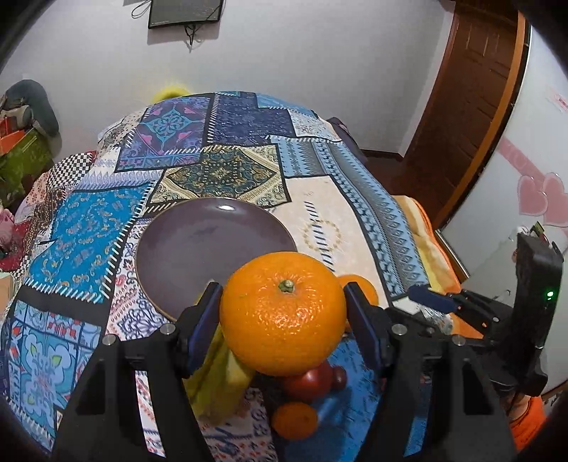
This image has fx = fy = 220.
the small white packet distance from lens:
no small white packet visible
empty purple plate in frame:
true
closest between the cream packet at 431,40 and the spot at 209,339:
not in this picture
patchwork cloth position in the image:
220,166
